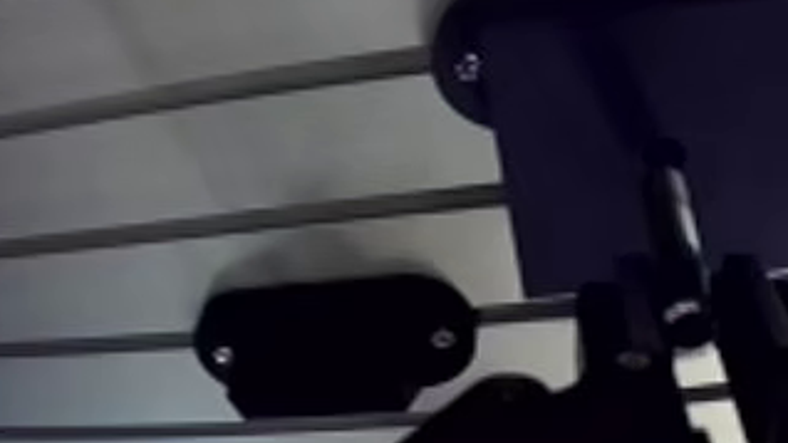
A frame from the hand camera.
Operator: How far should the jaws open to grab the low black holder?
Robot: 47 mm.
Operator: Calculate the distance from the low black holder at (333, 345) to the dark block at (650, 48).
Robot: 175 mm.
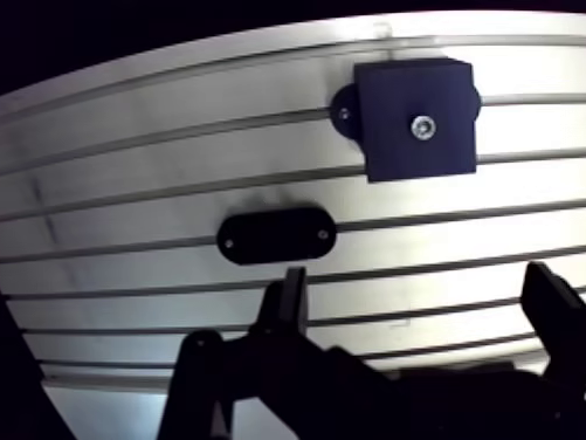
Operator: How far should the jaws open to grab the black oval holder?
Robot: 46 mm.
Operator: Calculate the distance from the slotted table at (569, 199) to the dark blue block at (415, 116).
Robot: 196 mm.
